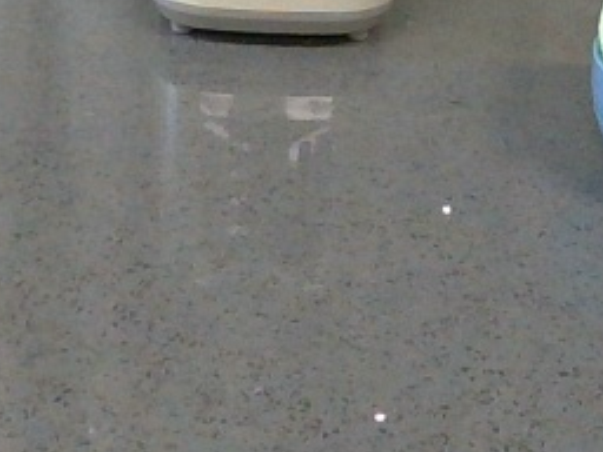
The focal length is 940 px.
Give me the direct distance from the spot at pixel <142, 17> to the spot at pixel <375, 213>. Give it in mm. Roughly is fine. 268
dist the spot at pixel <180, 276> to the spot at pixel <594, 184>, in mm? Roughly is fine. 209
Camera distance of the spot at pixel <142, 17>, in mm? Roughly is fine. 613
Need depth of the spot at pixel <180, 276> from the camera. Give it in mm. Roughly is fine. 373
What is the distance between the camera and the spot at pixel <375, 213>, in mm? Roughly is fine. 423
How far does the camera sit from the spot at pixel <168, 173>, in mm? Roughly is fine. 442
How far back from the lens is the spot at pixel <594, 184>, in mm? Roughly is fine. 454
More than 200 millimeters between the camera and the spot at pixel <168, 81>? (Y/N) Y
